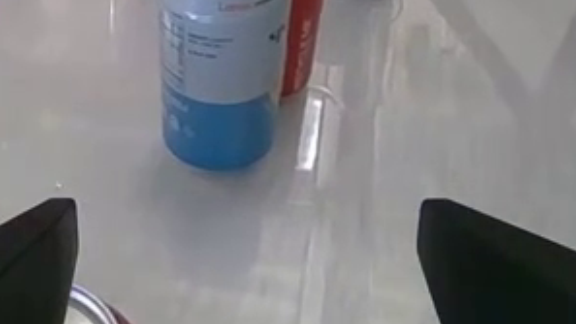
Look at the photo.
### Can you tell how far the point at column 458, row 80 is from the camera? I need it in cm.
45 cm.

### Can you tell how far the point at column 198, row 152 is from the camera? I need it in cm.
35 cm.

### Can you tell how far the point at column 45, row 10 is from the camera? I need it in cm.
46 cm.

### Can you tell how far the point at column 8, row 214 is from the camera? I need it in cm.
33 cm.

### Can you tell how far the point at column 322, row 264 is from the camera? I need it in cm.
34 cm.

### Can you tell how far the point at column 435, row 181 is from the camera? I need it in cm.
39 cm.

